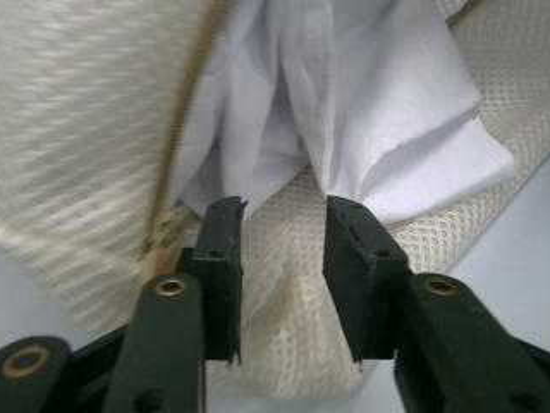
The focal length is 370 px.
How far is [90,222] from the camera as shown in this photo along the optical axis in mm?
96

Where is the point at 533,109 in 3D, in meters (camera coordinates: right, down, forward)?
(0.128, -0.048, 0.195)

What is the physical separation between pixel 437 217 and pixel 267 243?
0.069m

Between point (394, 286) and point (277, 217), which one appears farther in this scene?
point (277, 217)

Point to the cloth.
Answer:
(361, 110)

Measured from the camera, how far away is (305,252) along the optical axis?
0.151m

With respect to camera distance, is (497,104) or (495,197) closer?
(495,197)

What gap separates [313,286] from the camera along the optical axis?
0.469 ft

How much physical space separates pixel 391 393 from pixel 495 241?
7.6 cm

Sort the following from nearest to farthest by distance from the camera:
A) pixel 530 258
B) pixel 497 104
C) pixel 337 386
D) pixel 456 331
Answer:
pixel 456 331 < pixel 337 386 < pixel 530 258 < pixel 497 104

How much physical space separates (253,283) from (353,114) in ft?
0.259

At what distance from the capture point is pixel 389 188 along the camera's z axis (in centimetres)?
15.0

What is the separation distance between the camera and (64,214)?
96mm

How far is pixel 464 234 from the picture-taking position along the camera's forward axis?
15.5 centimetres

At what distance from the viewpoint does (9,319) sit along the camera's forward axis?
13.8 centimetres

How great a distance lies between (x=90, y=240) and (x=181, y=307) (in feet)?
0.166

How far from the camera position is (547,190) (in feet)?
0.563

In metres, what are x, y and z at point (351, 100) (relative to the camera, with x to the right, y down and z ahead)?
(0.031, -0.043, 0.156)
